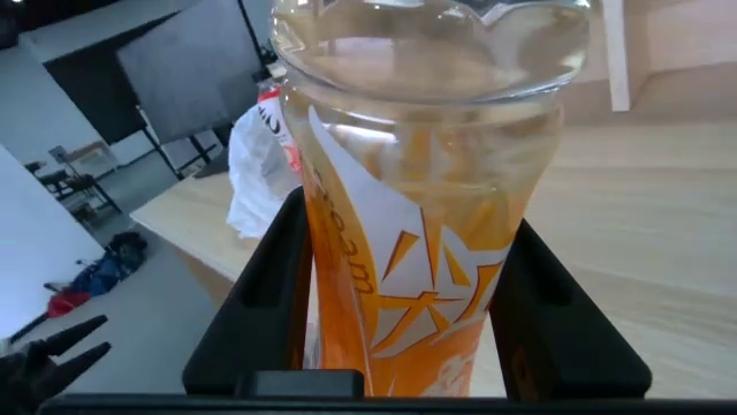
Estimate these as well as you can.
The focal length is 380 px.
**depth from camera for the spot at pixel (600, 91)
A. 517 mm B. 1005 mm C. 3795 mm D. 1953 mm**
A

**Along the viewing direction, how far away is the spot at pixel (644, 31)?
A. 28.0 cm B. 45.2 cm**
B

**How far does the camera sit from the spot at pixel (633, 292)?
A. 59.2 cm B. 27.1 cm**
B

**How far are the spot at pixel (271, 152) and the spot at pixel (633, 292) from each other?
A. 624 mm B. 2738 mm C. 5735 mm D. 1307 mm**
A

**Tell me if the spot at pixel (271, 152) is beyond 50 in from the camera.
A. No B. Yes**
A

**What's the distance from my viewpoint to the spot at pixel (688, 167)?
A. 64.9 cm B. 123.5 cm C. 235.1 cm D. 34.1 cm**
D

